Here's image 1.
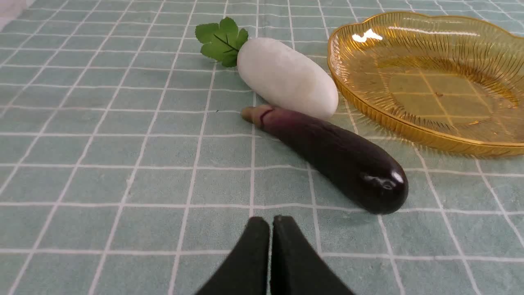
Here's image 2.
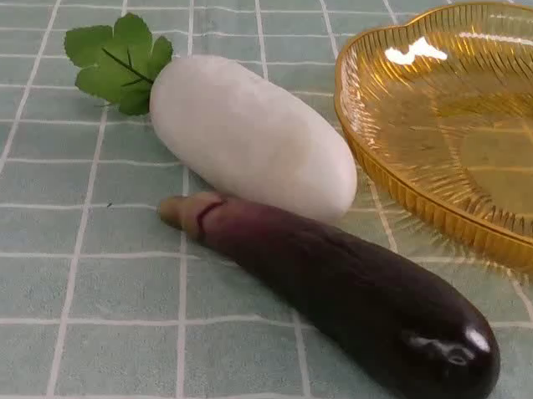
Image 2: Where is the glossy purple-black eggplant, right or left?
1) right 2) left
1
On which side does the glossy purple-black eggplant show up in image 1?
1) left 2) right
2
